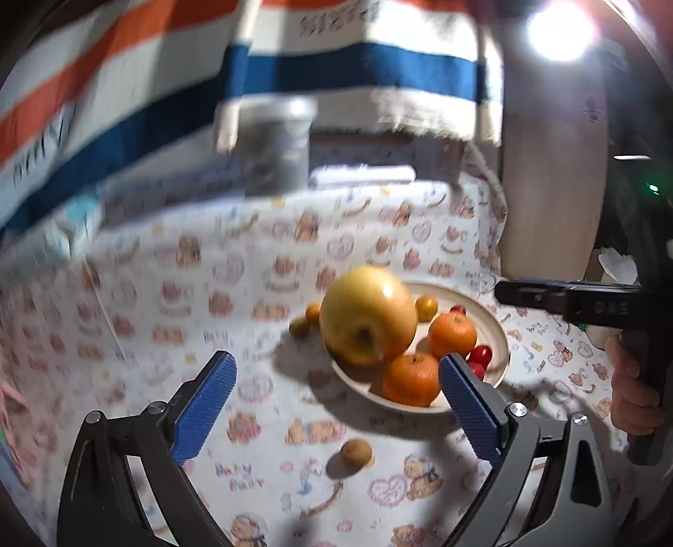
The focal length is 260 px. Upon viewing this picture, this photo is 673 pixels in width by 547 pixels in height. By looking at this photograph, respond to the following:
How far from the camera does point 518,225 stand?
0.365m

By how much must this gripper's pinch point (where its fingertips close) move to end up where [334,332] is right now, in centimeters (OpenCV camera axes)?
(0.0, 0.9, 8.5)

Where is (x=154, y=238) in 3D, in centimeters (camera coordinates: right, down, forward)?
(-18.5, -4.3, 21.5)

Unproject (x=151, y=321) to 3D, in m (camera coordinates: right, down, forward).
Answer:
(-0.214, 0.047, 0.243)

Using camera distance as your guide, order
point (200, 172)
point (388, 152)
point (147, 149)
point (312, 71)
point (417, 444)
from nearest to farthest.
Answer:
point (417, 444) → point (147, 149) → point (312, 71) → point (200, 172) → point (388, 152)

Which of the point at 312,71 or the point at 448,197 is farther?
the point at 448,197

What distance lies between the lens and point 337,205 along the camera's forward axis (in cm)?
28.6

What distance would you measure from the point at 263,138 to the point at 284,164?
0.126 feet

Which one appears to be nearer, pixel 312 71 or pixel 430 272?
pixel 312 71

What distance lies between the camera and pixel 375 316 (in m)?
0.201

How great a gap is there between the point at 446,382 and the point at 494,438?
0.144ft

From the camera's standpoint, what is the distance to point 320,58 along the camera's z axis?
0.805ft

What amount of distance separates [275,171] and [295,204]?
0.043 m

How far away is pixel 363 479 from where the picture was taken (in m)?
0.144

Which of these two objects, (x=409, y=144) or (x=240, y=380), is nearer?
(x=240, y=380)

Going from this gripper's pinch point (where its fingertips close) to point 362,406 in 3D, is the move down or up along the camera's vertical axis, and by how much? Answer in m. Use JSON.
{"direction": "down", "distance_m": 0.074}

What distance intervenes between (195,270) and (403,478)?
0.273 meters

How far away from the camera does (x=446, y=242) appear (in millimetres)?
378

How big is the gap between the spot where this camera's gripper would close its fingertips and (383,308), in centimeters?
8.2

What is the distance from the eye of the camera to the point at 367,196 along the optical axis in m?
0.297

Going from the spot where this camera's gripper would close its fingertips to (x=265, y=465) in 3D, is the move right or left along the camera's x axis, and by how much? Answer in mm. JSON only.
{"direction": "left", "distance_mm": 54}

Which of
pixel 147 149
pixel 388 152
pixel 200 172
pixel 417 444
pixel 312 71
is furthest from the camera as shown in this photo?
pixel 388 152

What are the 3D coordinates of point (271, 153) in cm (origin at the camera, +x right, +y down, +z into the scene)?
(-6.7, -13.3, 24.2)

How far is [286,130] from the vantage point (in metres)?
0.230

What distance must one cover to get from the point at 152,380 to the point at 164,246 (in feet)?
0.489

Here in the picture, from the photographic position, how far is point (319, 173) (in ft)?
0.973

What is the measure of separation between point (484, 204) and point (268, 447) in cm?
46.4
